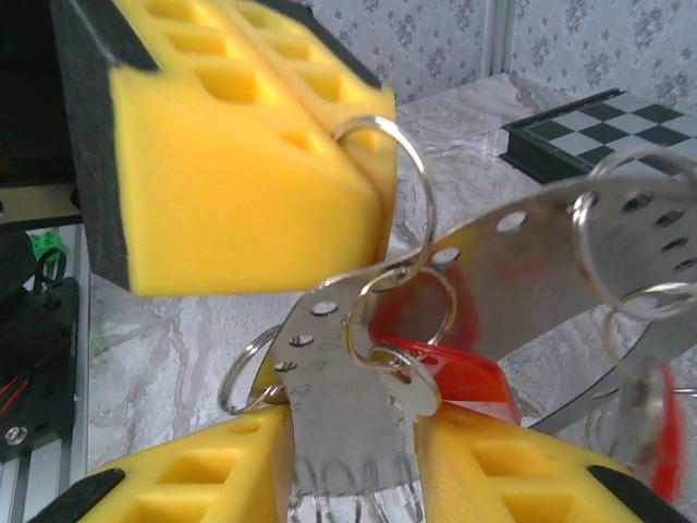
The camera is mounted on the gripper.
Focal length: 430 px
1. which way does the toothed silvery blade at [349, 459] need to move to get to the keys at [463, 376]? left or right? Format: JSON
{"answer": "right"}
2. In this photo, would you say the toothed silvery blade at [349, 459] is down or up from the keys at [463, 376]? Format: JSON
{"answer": "down"}
